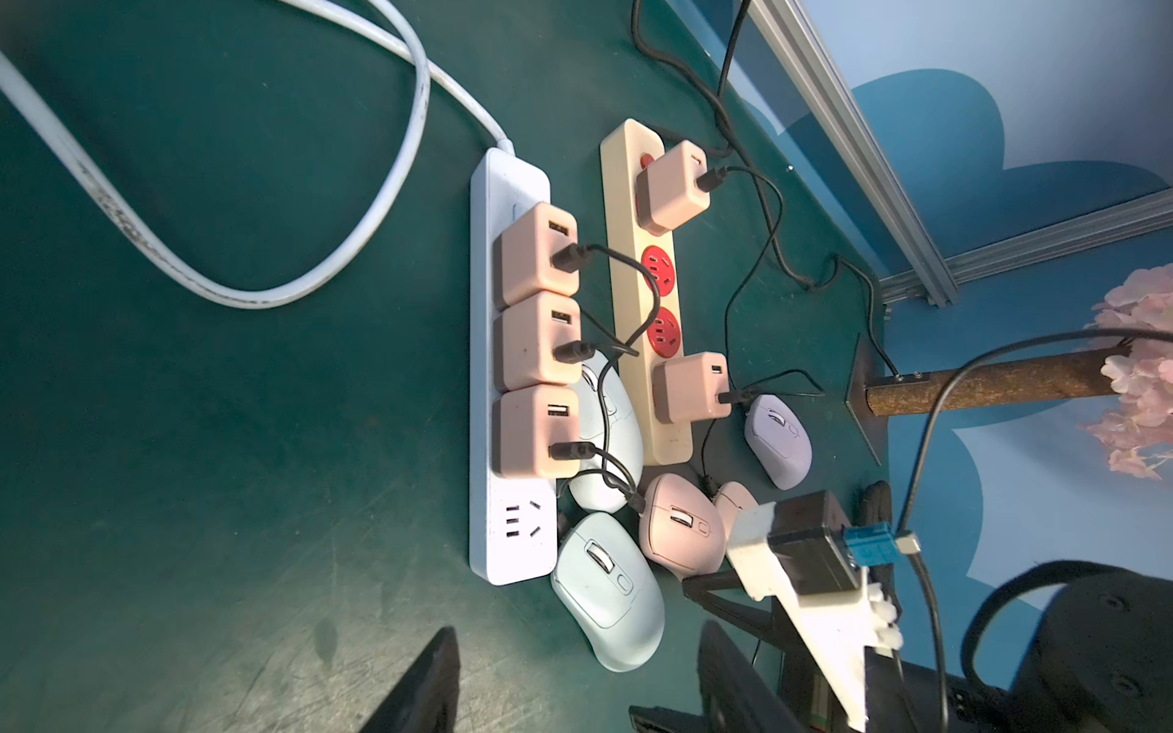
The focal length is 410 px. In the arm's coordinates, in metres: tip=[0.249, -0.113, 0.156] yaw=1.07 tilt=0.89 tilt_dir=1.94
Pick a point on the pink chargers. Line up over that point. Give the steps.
Pink chargers: pixel (536, 431)
Going straight down, the gripper lands at: (400, 545)
Gap right in the image ≈ 0.034 m
Gap up in the image ≈ 0.049 m
Image right, in the arm's axes = (cos(yaw), sin(yaw)) = (cos(1.07), sin(1.07)) = (0.480, 0.877)
Image up, in the arm's axes = (-sin(yaw), cos(yaw)) = (-0.877, 0.480)
Move = gap right × image right + gap up × image up = 0.034 × (0.480, 0.877) + 0.049 × (-0.877, 0.480) = (-0.027, 0.053) m
New position = tip + move = (0.249, -0.113) + (-0.027, 0.053) = (0.222, -0.060) m
Distance to move = √((-0.027)² + 0.053²) = 0.059 m
Already lined up (within 0.02 m)? 0.059 ≥ 0.02, so no
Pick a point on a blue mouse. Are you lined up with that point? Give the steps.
Blue mouse: pixel (606, 590)
Going straight down, the gripper lands at: (400, 545)
Gap right in the image ≈ 0.110 m
Gap up in the image ≈ -0.032 m
Image right, in the arm's axes = (cos(yaw), sin(yaw)) = (cos(1.07), sin(1.07)) = (0.480, 0.877)
Image up, in the arm's axes = (-sin(yaw), cos(yaw)) = (-0.877, 0.480)
Move = gap right × image right + gap up × image up = 0.110 × (0.480, 0.877) + (-0.032) × (-0.877, 0.480) = (0.081, 0.081) m
New position = tip + move = (0.249, -0.113) + (0.081, 0.081) = (0.330, -0.032) m
Distance to move = √(0.081² + 0.081²) = 0.115 m
Lined up (within 0.02 m)? 0.115 ≥ 0.02, so no
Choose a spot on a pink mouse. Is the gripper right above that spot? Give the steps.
Pink mouse: pixel (682, 527)
Going straight down, the gripper lands at: (400, 545)
Gap right in the image ≈ 0.173 m
Gap up in the image ≈ -0.002 m
Image right, in the arm's axes = (cos(yaw), sin(yaw)) = (cos(1.07), sin(1.07)) = (0.480, 0.877)
Image up, in the arm's axes = (-sin(yaw), cos(yaw)) = (-0.877, 0.480)
Move = gap right × image right + gap up × image up = 0.173 × (0.480, 0.877) + (-0.002) × (-0.877, 0.480) = (0.085, 0.151) m
New position = tip + move = (0.249, -0.113) + (0.085, 0.151) = (0.334, 0.038) m
Distance to move = √(0.085² + 0.151²) = 0.173 m
Lined up (within 0.02 m)? 0.173 ≥ 0.02, so no
